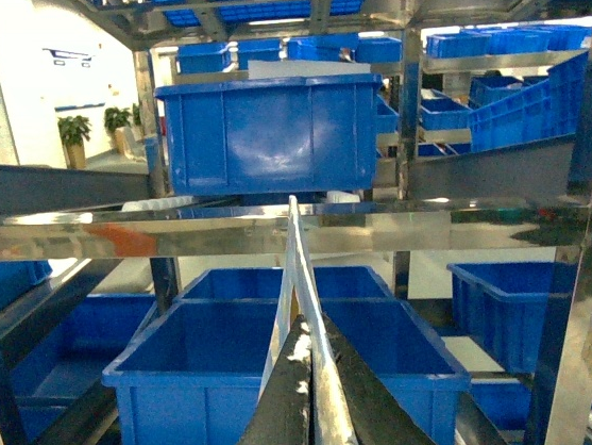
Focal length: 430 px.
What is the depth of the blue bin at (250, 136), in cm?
67.3
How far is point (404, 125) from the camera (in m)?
1.01
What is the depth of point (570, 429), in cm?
43.8
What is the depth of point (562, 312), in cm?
40.1
